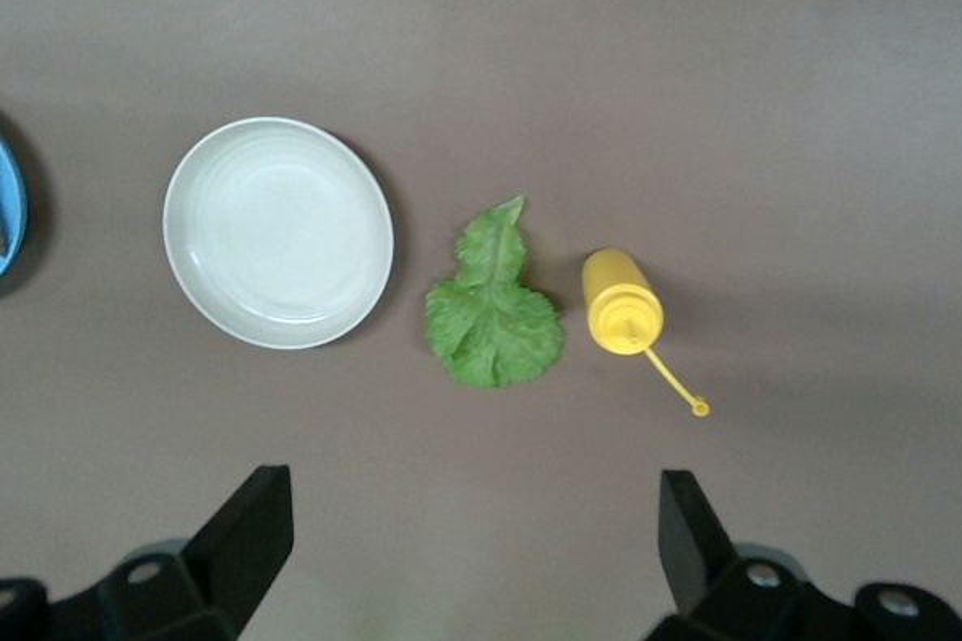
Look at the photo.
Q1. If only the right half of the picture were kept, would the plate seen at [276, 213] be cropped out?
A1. yes

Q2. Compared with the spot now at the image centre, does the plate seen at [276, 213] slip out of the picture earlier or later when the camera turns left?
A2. later

